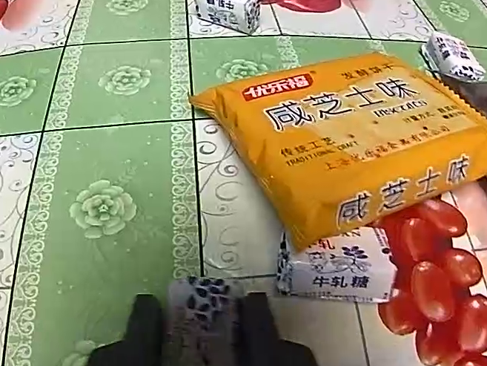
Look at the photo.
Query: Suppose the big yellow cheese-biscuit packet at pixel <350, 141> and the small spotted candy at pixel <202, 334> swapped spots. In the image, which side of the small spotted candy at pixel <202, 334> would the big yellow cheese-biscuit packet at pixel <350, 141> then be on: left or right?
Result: Left.
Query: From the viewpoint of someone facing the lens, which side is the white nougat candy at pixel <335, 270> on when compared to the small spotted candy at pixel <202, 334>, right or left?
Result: Left.
